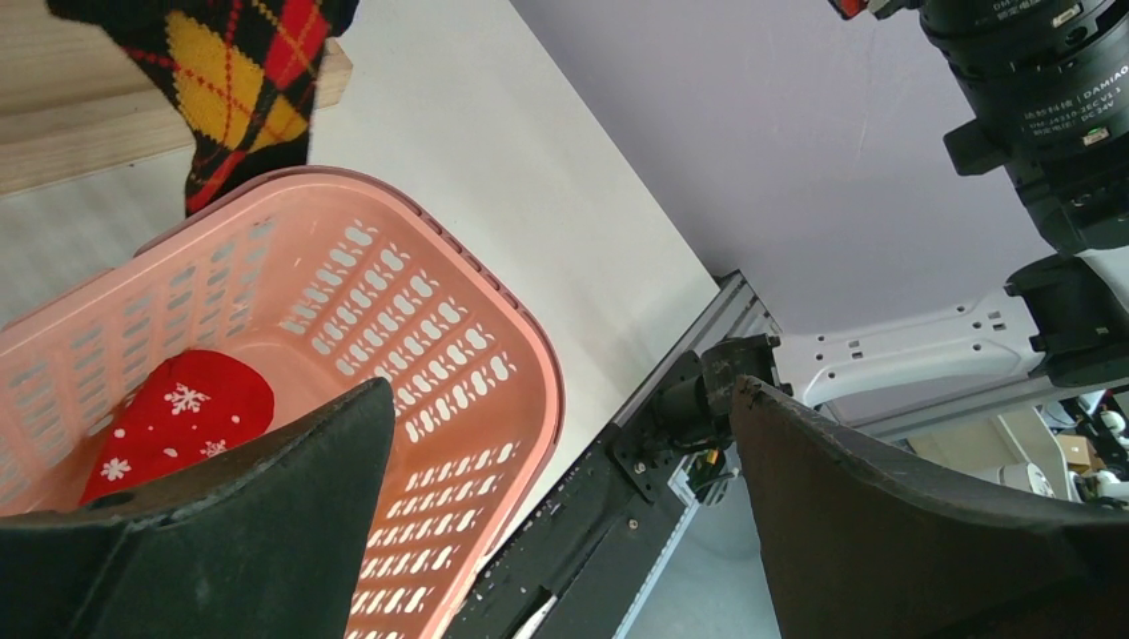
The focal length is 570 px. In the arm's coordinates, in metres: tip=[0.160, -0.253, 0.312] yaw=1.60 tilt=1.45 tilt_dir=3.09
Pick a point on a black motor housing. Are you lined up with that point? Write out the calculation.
Black motor housing: pixel (1025, 68)
Going straight down, the gripper lands at: (279, 552)
Offset right in the picture ≈ 0.129 m
Offset up in the picture ≈ 0.120 m
Picture right, in the arm's axes = (cos(yaw), sin(yaw)) = (cos(1.60), sin(1.60)) = (-0.029, 1.000)
Picture up, in the arm's axes = (-sin(yaw), cos(yaw)) = (-1.000, -0.029)
Move = offset right * picture right + offset up * picture up = 0.129 * (-0.029, 1.000) + 0.120 * (-1.000, -0.029) = (-0.124, 0.126) m
New position = tip + move = (0.160, -0.253) + (-0.124, 0.126) = (0.036, -0.127) m
Length of the move = sqrt((-0.124)^2 + 0.126^2) = 0.177 m
Lined up (within 0.02 m)? 0.177 >= 0.02, so no
